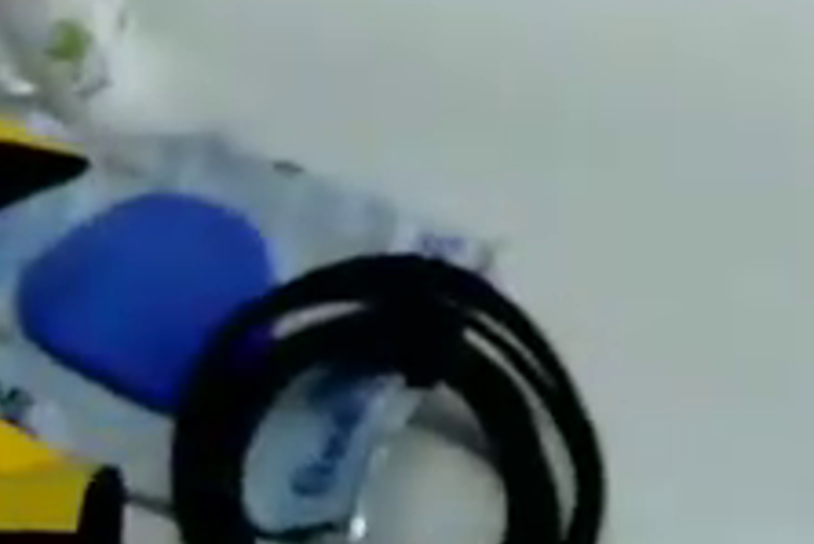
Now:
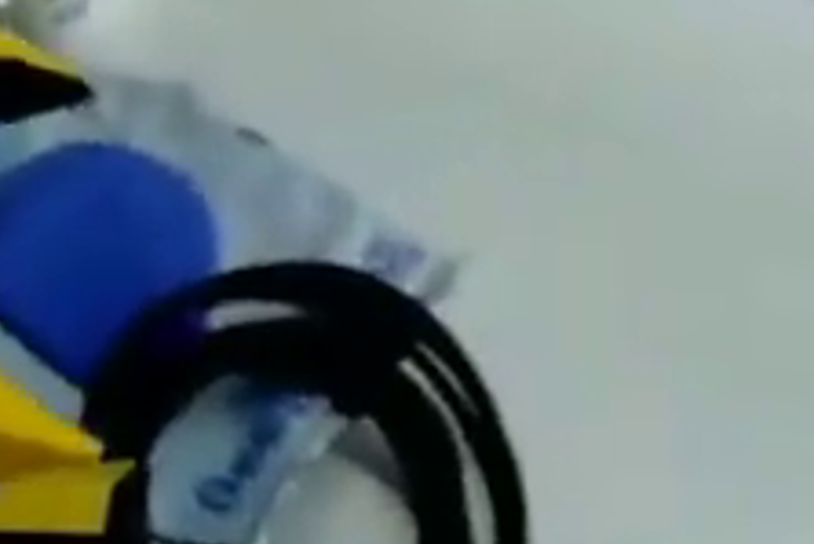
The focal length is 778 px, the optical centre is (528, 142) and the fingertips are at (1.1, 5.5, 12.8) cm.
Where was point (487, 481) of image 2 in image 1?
[559, 423]
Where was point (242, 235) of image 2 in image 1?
[296, 252]
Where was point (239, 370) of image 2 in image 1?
[312, 366]
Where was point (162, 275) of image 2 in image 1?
[225, 300]
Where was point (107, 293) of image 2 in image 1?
[178, 326]
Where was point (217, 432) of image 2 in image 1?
[303, 425]
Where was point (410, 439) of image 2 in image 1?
[484, 398]
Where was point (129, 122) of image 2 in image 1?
[172, 173]
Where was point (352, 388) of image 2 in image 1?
[422, 361]
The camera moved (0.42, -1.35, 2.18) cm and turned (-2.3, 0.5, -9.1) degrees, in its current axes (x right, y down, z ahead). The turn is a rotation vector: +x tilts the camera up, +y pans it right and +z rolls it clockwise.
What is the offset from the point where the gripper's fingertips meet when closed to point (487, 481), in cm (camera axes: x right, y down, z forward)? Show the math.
Match in image 1: (559, 423)
Lens distortion: too large to triangulate
Estimated depth: about 15.3 cm
Right of the camera: about -0.9 cm
Down from the camera: about 7.2 cm
From the fingertips = (right, down, depth) - fingertips = (-0.9, 7.2, 15.3) - (1.1, 5.5, 12.8) = (-2.0, 1.7, 2.5) cm
Between the fingers? no
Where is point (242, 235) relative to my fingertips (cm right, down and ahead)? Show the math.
Match in image 1: (296, 252)
Lens distortion: small
Without the rotation = (296, 252) rotated by (2.3, -0.5, 9.1) degrees = (278, 182)
Shift in y = 182 - 235 = -53 px
Pixels from centre = 182 - 142 = 40 px
Depth = (focal length * move down - pixels from centre * move ahead) / shift = (778 * (-1.35) - 40 * 2.18) / (-53) = (-1050.3 - 87.2) / (-53) = -1137.5 / (-53) = 21.5 cm
Right of the camera: about -8.3 cm
Down from the camera: about 2.7 cm
From the fingertips = (right, down, depth) - fingertips = (-8.3, 2.7, 21.5) - (1.1, 5.5, 12.8) = (-9.4, -2.8, 8.7) cm
Between the fingers? no
